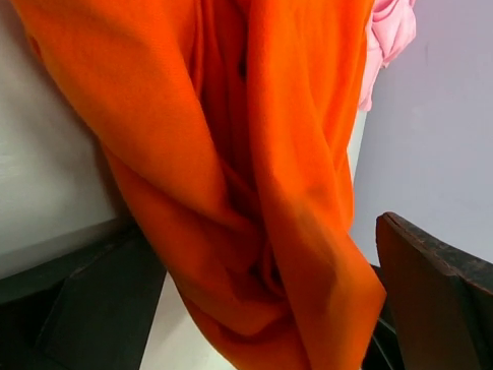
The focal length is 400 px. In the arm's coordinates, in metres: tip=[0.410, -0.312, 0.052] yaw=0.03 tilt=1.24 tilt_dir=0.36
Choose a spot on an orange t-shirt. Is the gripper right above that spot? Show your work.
Orange t-shirt: at (292, 127)
Going straight down, the gripper lands at: (190, 198)
Offset right in the picture ≈ -0.009 m, ignoring height (the point only appears right of the landing spot because of the viewpoint)
Offset up in the picture ≈ 0.043 m
Picture right, in the arm's axes = (cos(yaw), sin(yaw)) = (cos(0.03), sin(0.03)) = (1.000, 0.030)
Picture up, in the arm's axes = (-sin(yaw), cos(yaw)) = (-0.030, 1.000)
Move = offset right · picture right + offset up · picture up = -0.009 · (1.000, 0.030) + 0.043 · (-0.030, 1.000) = (-0.010, 0.043) m
New position = tip + move = (0.410, -0.312) + (-0.010, 0.043) = (0.400, -0.269) m
Distance to move = √((-0.010)² + 0.043²) = 0.044 m
Lined up (within 0.02 m)? 0.044 ≥ 0.02, so no
